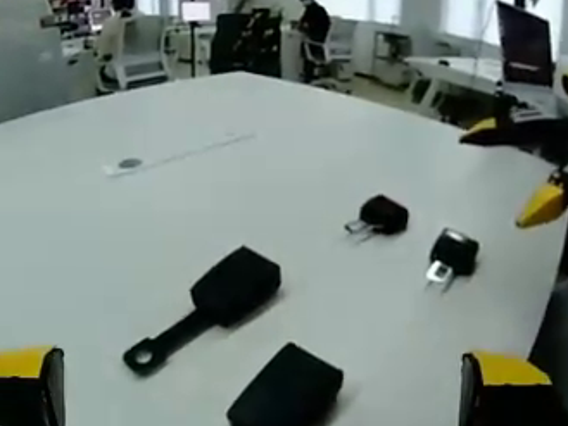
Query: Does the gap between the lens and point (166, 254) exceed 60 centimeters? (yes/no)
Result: no
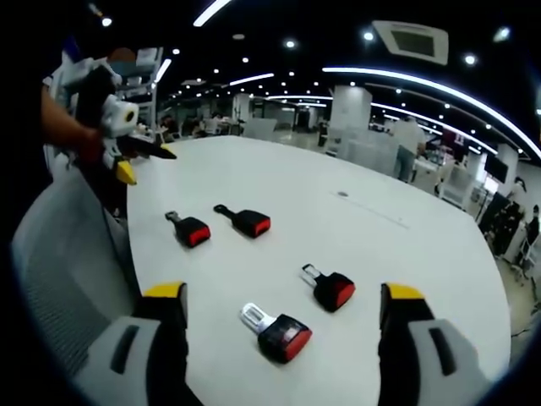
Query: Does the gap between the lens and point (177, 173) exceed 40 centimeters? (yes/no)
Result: yes
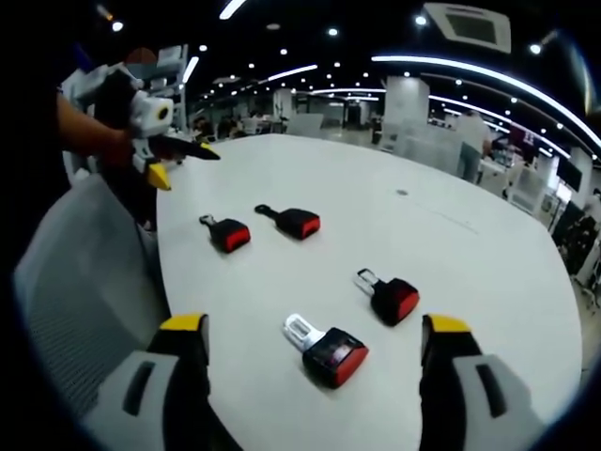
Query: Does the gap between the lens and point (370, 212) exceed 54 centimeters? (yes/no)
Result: no
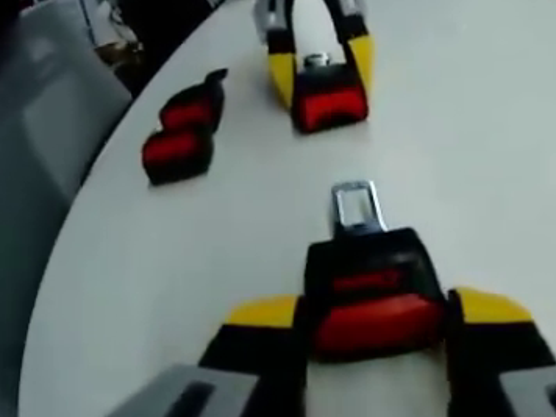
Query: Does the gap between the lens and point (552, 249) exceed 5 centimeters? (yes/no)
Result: yes
